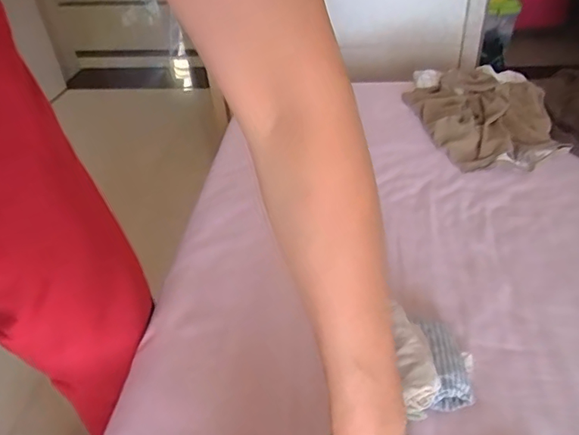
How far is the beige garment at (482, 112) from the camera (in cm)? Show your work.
Edges: (403, 102), (544, 97)
Real span ≈ 27.0 cm
Span in pixels = √((544 - 403)² + (102 - 97)²) = 141 px
Focal length ≈ 490 px
Depth = focal length · real span / span in pixels = 490 · 27.0 / 141 = 93.8 cm
